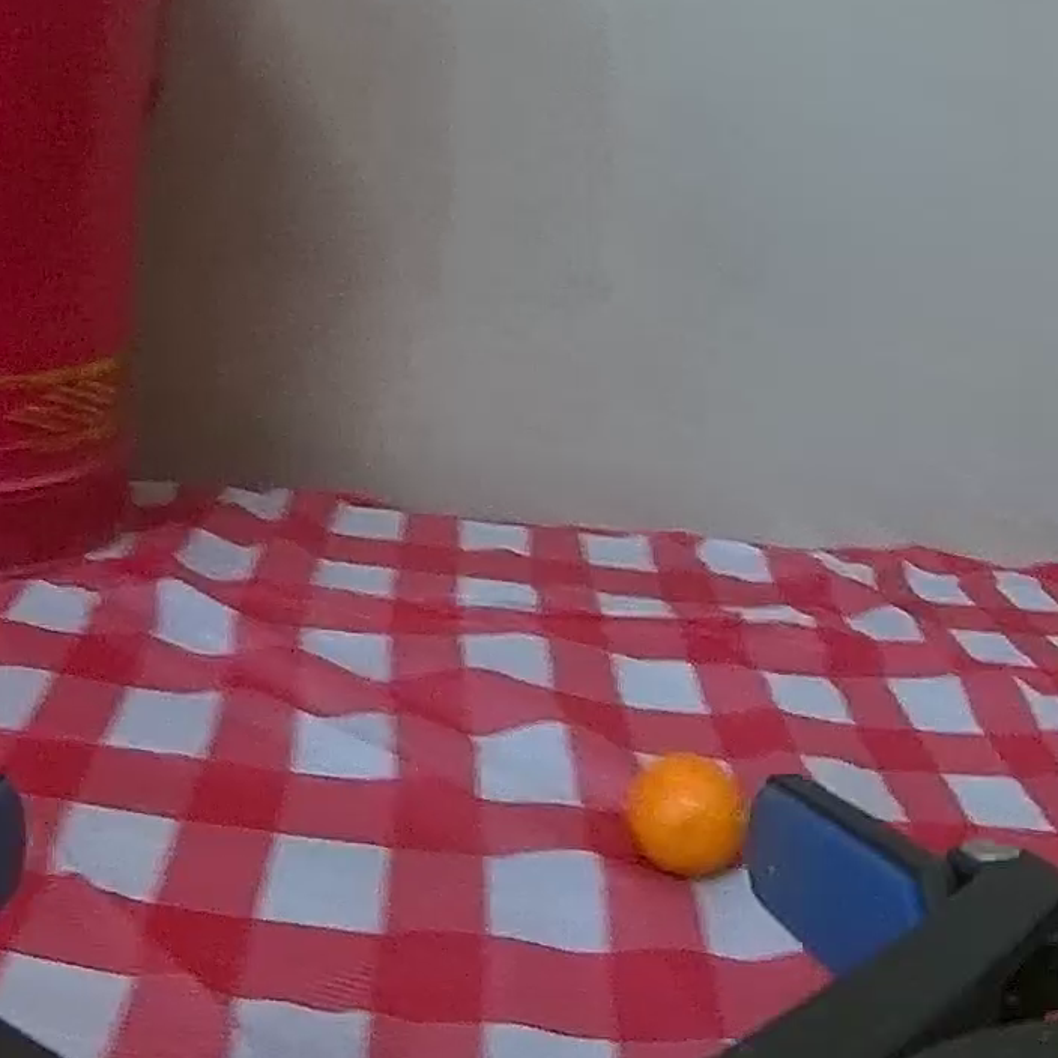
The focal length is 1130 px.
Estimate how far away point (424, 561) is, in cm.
45.2
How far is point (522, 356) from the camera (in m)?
0.506
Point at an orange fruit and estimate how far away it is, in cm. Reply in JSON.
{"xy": [689, 818], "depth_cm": 26.9}
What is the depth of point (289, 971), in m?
0.236
